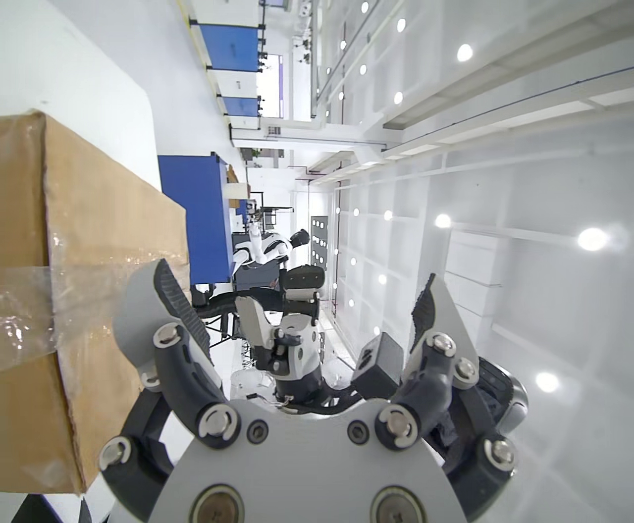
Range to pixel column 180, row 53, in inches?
107.5 inches.
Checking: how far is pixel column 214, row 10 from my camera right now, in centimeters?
277.6 centimeters.
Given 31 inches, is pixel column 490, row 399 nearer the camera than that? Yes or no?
Yes.
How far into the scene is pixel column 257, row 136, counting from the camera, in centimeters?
630.1 centimeters.
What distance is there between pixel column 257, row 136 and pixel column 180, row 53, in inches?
145.1 inches.
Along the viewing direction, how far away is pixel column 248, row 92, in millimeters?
4736 millimeters.
